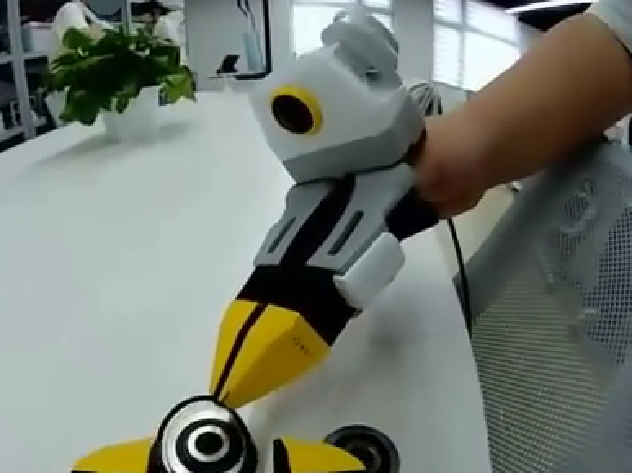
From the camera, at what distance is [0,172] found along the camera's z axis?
551 millimetres

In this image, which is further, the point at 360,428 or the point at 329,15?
the point at 329,15

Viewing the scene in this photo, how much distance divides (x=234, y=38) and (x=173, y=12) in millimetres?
1028

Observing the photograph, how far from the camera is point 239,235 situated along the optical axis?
0.331m

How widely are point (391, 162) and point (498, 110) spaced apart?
0.109m

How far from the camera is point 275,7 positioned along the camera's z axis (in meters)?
4.306

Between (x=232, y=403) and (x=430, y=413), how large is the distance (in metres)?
0.121

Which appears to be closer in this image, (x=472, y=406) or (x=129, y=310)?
(x=472, y=406)

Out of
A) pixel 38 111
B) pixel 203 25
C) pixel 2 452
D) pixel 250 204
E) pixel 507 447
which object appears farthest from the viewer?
pixel 203 25

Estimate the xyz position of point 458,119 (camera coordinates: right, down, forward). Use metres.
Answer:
(0.093, -0.075, 0.201)

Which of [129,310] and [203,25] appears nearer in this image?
[129,310]

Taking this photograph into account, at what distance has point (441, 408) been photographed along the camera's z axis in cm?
18.2

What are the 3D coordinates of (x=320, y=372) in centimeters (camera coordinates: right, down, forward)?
(0.5, 8.1, 19.8)

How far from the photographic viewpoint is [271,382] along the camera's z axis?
0.130 metres

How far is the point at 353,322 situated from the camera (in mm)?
241

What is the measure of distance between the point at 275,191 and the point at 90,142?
0.583 metres

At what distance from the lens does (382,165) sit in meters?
0.162

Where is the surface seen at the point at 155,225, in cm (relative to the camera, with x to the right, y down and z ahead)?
(-16.6, -1.4, 33.6)

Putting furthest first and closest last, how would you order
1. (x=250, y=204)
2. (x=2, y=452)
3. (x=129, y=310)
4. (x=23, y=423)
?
(x=250, y=204) > (x=129, y=310) > (x=23, y=423) > (x=2, y=452)

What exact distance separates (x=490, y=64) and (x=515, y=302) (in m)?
5.784

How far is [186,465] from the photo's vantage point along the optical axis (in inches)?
4.59

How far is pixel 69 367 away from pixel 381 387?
198 mm

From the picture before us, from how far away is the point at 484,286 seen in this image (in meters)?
0.283
